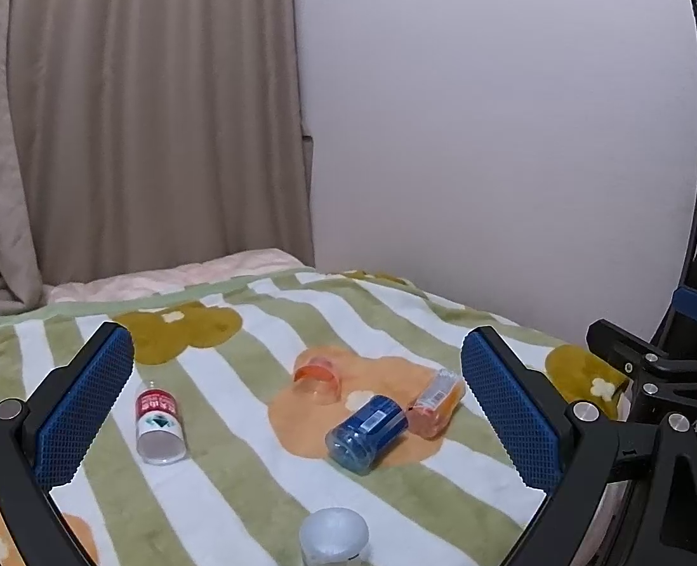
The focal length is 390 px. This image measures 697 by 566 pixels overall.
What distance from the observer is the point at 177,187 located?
1.101 meters

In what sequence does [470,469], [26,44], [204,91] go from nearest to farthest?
[470,469], [26,44], [204,91]

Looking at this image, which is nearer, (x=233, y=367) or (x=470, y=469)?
(x=470, y=469)

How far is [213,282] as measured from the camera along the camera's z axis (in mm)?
1011

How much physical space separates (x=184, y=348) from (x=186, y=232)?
63.0 centimetres

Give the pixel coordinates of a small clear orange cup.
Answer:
(317, 382)

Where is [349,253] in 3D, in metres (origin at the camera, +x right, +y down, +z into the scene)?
(0.003, -0.096, 1.278)

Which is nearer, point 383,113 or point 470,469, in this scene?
point 470,469

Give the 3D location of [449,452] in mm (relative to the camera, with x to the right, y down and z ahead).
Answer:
(135, 224, 467)

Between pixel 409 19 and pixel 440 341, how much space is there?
0.818 meters

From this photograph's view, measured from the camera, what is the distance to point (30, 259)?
660mm

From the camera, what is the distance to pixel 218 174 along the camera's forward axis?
1199mm

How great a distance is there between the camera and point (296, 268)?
3.839 ft

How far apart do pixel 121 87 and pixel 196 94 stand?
244 millimetres

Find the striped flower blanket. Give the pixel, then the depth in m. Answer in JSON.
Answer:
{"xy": [237, 467], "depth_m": 0.440}

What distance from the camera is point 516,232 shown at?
0.852 meters

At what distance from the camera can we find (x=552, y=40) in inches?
25.17

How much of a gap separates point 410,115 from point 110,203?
2.960 ft

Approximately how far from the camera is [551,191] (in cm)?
76.2
